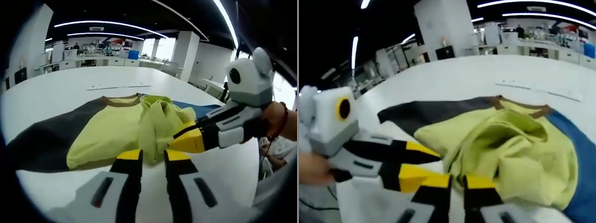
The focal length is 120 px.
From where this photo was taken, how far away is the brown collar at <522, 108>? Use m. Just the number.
0.226

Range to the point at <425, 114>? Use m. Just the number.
0.283

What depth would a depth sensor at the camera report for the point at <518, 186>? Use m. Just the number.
0.074

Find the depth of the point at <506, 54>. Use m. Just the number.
1.826

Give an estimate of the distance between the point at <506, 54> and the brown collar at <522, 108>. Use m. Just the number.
2.118

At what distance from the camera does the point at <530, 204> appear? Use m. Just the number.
0.080

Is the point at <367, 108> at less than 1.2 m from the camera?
yes

